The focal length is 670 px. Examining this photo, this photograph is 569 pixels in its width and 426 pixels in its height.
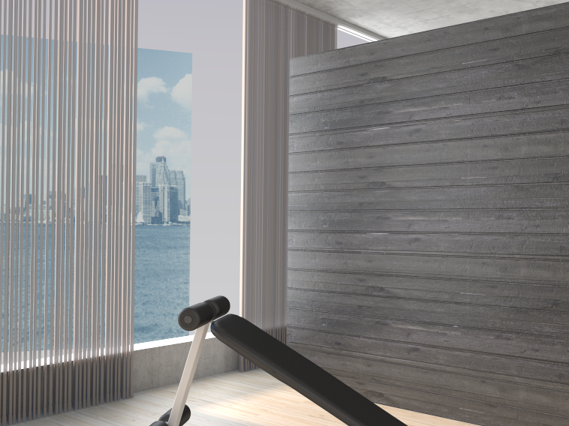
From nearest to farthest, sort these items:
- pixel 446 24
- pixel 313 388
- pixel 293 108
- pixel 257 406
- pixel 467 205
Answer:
pixel 313 388
pixel 467 205
pixel 257 406
pixel 293 108
pixel 446 24

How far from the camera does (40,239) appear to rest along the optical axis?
354 cm

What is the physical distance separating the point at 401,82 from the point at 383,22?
1.99m

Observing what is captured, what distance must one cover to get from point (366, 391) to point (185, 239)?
30.1 m

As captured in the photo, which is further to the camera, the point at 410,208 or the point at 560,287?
the point at 410,208

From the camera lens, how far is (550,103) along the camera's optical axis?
3291 millimetres

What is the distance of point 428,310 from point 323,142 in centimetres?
124

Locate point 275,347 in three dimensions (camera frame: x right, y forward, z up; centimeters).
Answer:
(-4, 250, -51)

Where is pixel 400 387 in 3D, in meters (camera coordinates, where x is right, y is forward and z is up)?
(0.66, 3.80, -1.00)

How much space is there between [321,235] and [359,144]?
62 centimetres

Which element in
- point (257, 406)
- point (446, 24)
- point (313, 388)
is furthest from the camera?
point (446, 24)

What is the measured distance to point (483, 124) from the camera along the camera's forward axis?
11.5ft

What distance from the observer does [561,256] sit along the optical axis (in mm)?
3241

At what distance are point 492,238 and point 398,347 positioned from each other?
2.76 ft

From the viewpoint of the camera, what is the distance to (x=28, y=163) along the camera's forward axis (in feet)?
11.4

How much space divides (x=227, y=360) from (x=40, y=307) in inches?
61.7

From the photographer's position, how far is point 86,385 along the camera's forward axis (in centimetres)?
380

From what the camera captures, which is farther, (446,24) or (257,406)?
(446,24)

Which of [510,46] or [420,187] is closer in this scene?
[510,46]

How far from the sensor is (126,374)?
13.0 ft

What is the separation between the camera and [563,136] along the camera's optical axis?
325cm

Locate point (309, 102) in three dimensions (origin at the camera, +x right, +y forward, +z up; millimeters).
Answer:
(161, 4279, 710)

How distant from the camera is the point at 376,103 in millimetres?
3957
